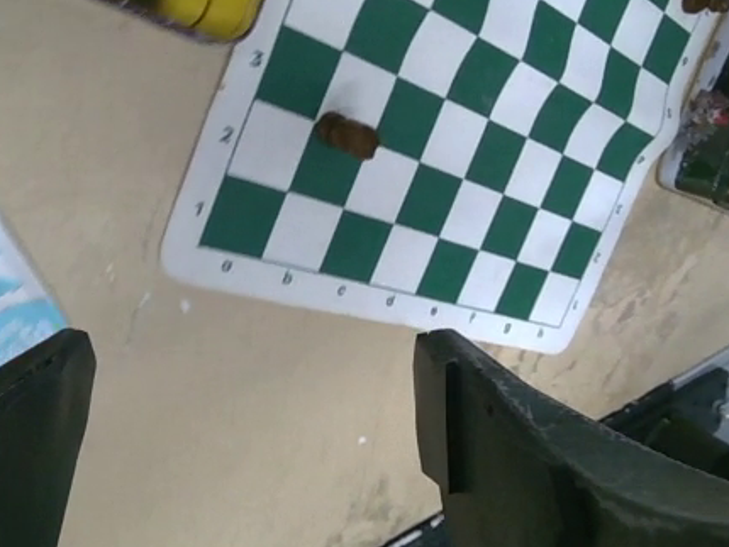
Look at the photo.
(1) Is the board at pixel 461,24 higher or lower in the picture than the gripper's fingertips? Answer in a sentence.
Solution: The board at pixel 461,24 is higher in the picture.
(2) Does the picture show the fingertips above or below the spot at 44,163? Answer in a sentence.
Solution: In the picture, the fingertips are below the spot at 44,163.
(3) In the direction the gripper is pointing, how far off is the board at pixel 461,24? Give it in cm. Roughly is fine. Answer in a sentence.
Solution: In the pointing direction, the distance still to close between the jaws and the board at pixel 461,24 is 25 centimetres.
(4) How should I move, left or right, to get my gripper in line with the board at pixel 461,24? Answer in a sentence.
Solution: Measured against the claw, the board at pixel 461,24 lies right.
